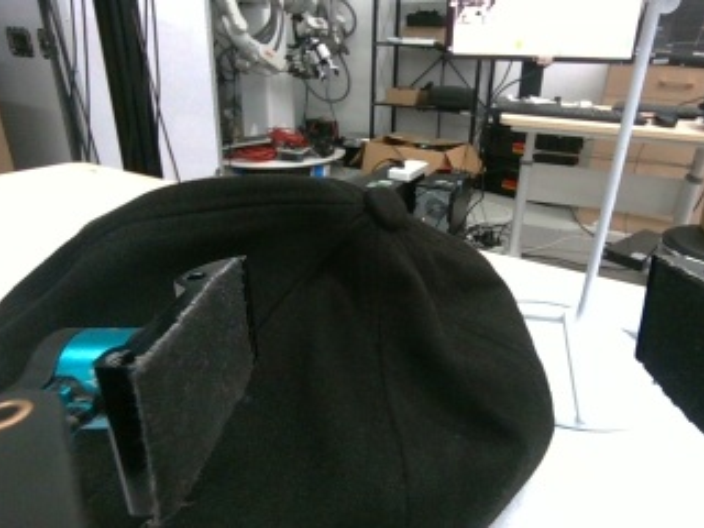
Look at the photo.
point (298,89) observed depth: 3.42 meters
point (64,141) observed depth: 2.07 meters
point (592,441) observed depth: 0.22 meters
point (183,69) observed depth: 2.35 meters
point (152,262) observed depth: 0.17 meters
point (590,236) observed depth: 2.28 meters
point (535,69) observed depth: 1.63 meters
